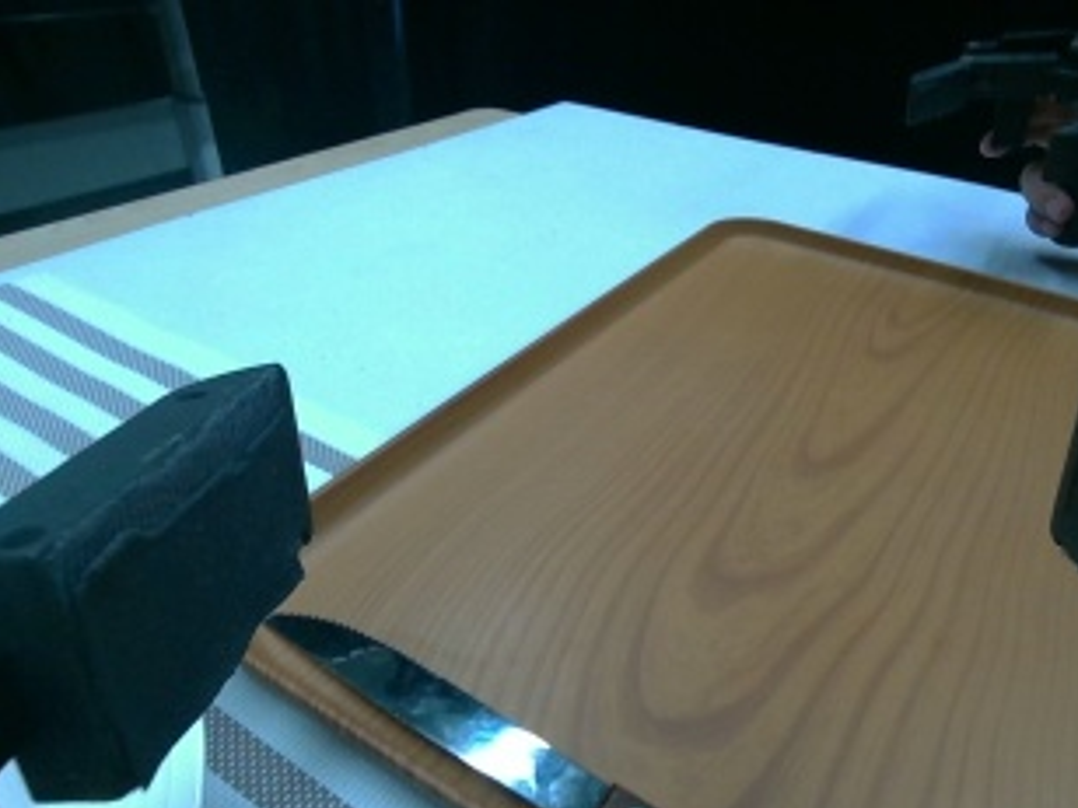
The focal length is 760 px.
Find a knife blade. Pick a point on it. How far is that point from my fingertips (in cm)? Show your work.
Where the fingertips would meet: at (694, 433), depth ≈ 11.2 cm
Knife blade: at (586, 806), depth ≈ 16.6 cm
Forward = object depth - fingertip depth = 16.6 - 11.2 = 5.4 cm
Right of the fingertips ≈ -1.9 cm
Down from the fingertips ≈ 8.3 cm
Distance = √(forward² + right² + down²) = √(5.4² + (-1.9)² + 8.3²) = 10.1 cm
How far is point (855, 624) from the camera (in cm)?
22.3
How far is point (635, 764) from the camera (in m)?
0.18
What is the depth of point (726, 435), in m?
0.30
